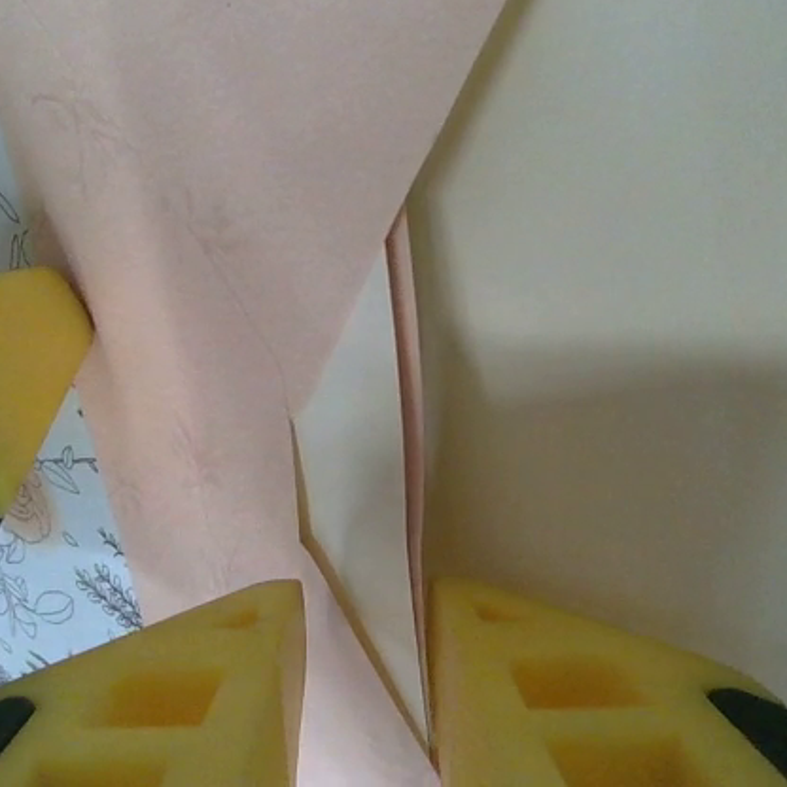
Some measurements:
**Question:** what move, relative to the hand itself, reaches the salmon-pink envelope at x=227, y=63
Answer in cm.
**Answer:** Left 1.7 centimeters / up 6.3 centimeters / forward 2.9 centimeters.

